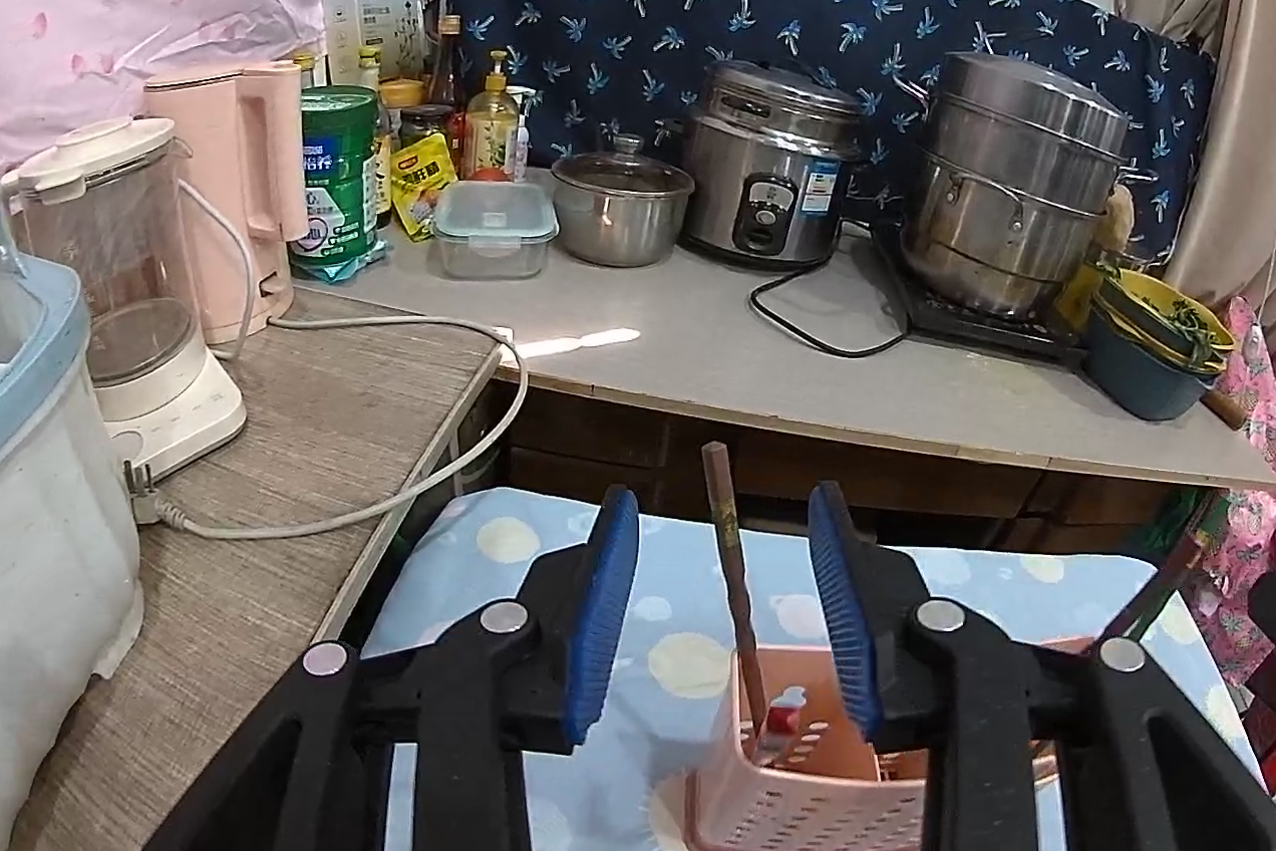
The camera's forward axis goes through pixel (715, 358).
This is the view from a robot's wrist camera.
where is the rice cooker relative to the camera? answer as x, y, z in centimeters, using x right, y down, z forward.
(6.5, -24.9, 76.0)
